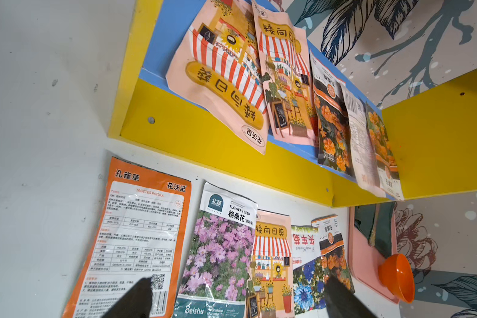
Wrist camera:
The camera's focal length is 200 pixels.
Should the hand be moved left or right to match up with the orange-bordered seed packet at pixel [137, 250]? left
What's the approach distance from the fingertips to the orange-bordered seed packet at pixel [137, 250]? Round it. Spell it out. eleven centimetres
